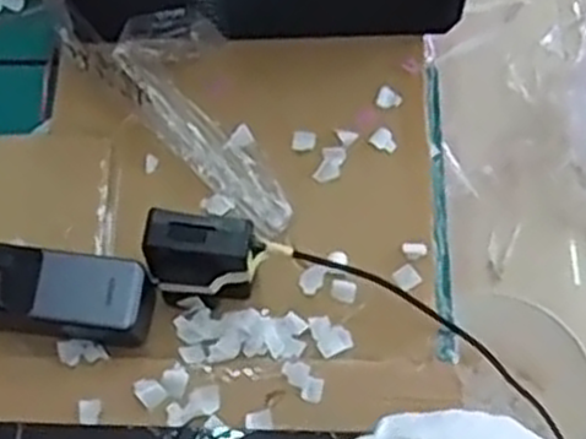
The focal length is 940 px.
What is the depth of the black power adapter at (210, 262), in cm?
68.6
